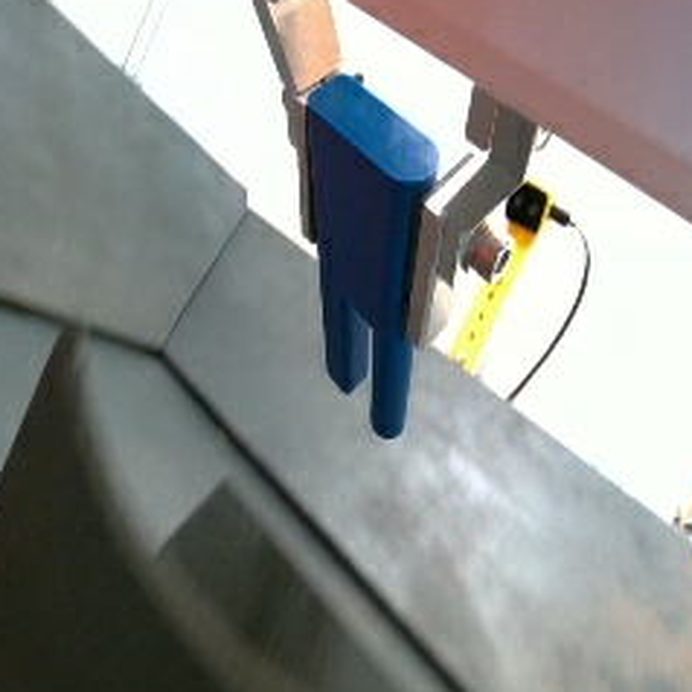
- depth from camera for point (396, 545)
Measure in inches. Digits only.
= 12.8
- Please report the distance between the lens and point (510, 687). Measure in inches. Digits only.
= 10.8
- I'd like the distance from the camera to point (24, 123). Measure in inches. Digits only.
= 13.3
- 9 inches: is point (204, 260) farther than that from the camera?
= yes
- Depth of point (245, 263) from the viewer in inches? Digits only.
= 20.2
- What's the camera depth reading for point (420, 646) in inches? Digits only.
= 11.4
- Find the depth of point (251, 347). Measure in inches. Digits only.
= 17.2
